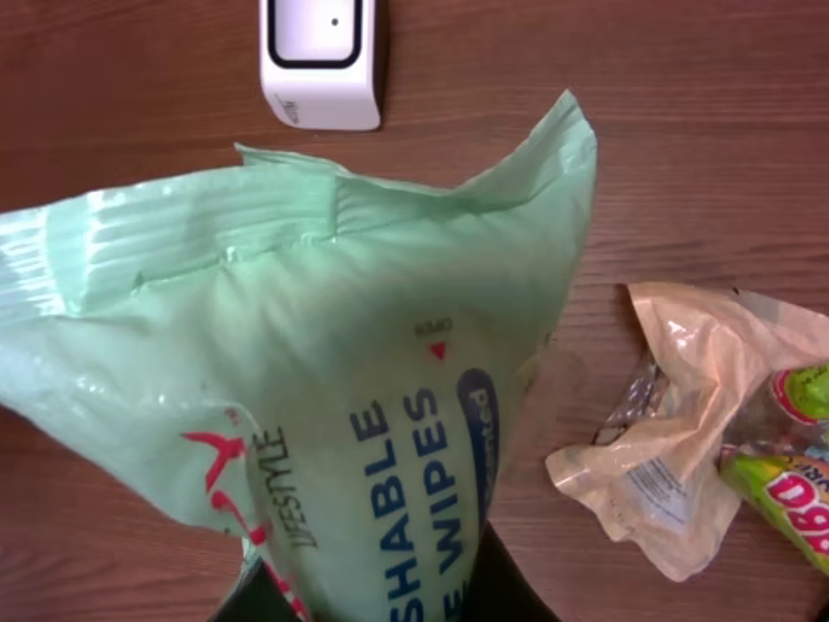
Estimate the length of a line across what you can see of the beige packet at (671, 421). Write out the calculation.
Real size: about 19.3 cm
Edge pixels: (606, 529), (749, 293)
Size in the image = sqrt((749 - 606)^2 + (529 - 293)^2) = 276 px
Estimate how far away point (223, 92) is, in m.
0.503
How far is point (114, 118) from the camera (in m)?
0.525
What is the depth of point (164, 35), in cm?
52.3
